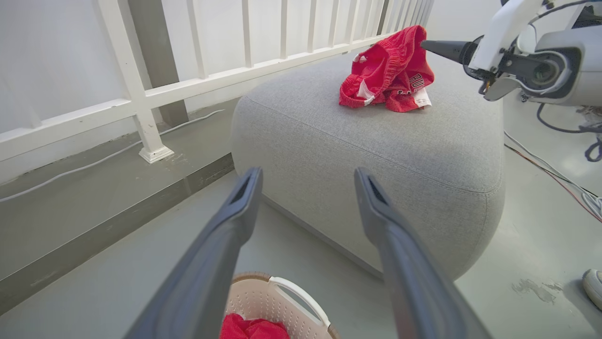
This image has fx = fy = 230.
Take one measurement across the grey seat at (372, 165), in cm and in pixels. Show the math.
Real size ≈ 50.7 cm
Edge pixels: (231, 144), (505, 186)
Size in the image = √((505 − 231)² + (186 − 144)²) = 277 px
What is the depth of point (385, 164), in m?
0.348
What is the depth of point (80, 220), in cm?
48.3
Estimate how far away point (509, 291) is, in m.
0.528
